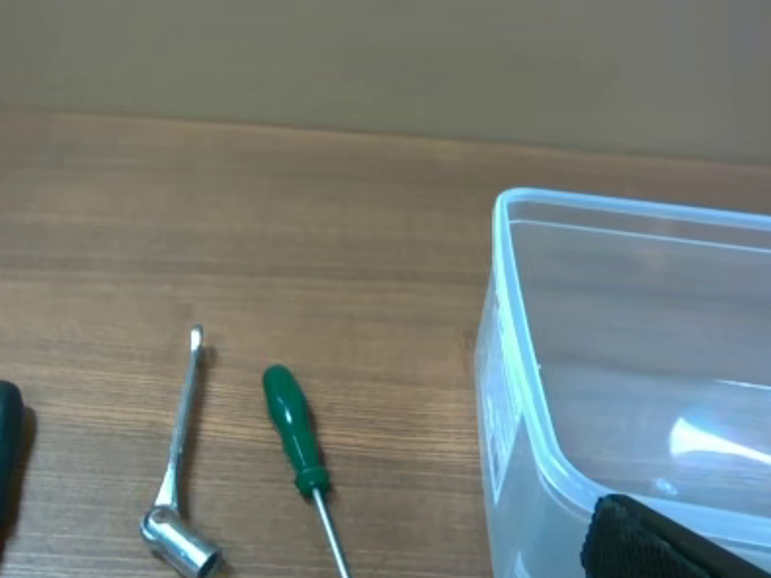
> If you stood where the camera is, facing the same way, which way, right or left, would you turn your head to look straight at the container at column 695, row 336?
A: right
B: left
A
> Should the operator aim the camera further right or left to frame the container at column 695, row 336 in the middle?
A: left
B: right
B
